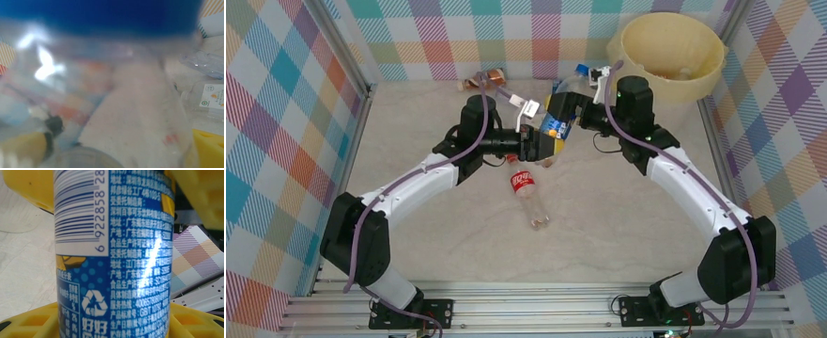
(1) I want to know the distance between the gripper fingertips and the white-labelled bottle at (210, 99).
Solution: 12.2 inches.
